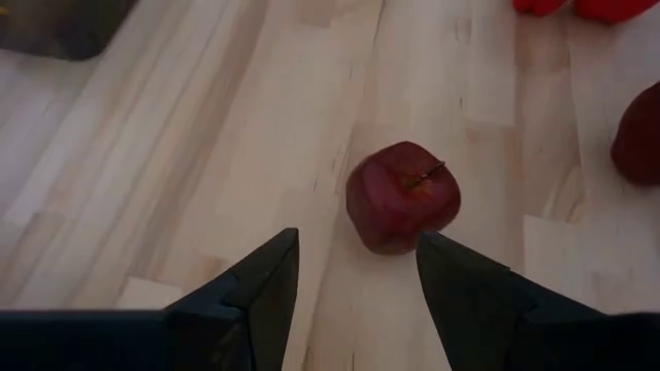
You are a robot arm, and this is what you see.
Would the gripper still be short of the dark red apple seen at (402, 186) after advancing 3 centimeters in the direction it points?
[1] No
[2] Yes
2
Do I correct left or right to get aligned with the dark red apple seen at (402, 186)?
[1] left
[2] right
2
